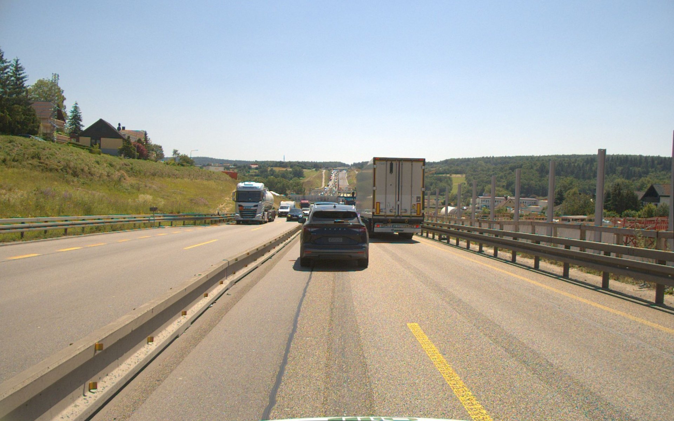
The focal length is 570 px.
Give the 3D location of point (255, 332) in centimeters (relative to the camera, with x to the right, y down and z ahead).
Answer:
(-108, 148, 702)

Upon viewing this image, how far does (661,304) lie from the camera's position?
9718mm

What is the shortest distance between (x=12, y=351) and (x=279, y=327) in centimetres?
301

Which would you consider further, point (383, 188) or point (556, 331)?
point (383, 188)

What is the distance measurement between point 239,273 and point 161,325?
602cm

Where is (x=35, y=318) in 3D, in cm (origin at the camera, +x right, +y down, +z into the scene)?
(-423, 146, 780)

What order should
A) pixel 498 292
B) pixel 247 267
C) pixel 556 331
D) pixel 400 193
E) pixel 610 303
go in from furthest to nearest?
pixel 400 193 > pixel 247 267 > pixel 498 292 > pixel 610 303 > pixel 556 331

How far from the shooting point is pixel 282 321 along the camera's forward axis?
7.68 m

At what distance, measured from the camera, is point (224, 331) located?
6983mm

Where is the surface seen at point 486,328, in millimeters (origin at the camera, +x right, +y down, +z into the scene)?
(1880, 1520, 7434)

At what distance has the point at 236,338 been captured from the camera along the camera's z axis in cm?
669

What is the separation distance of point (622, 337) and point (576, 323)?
2.84 feet

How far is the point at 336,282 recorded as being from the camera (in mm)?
11774

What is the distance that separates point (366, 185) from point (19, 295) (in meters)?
23.8

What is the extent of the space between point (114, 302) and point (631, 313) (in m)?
8.14

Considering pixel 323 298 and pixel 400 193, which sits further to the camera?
pixel 400 193

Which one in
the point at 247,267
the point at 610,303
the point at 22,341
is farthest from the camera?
the point at 247,267

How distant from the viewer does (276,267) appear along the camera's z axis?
14.8m

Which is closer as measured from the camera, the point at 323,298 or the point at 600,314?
the point at 600,314

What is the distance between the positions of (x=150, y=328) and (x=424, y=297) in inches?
214

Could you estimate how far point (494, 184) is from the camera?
3736 centimetres

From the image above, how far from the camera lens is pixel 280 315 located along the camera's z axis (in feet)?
26.9

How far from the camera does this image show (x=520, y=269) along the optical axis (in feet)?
50.1
